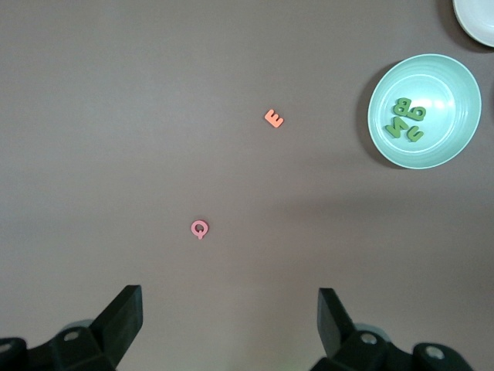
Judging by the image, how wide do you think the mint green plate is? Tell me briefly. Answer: The span of the mint green plate from edge to edge is 19.8 centimeters.
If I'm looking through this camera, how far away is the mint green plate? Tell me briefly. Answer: The camera sees the mint green plate at a depth of 53.6 centimeters.
